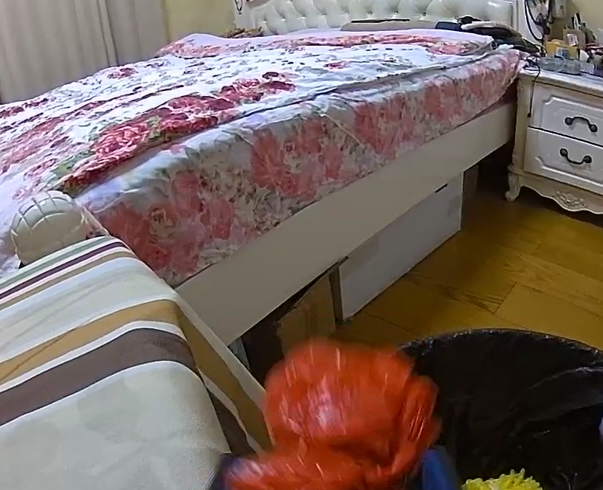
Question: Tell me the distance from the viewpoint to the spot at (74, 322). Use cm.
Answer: 25.6 centimetres

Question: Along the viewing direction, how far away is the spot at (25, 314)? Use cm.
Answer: 27.5 centimetres

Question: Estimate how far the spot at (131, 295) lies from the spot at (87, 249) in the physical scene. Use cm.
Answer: 10.7 centimetres

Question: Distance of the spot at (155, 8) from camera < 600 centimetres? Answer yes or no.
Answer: Yes

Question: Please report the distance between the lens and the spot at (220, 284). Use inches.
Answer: 29.3 inches

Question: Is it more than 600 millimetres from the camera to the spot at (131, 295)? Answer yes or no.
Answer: No

